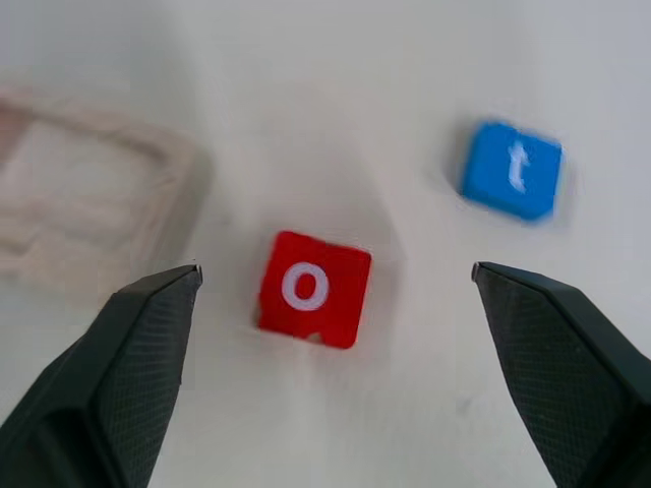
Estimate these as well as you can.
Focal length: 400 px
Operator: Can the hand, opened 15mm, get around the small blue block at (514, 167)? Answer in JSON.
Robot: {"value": false}
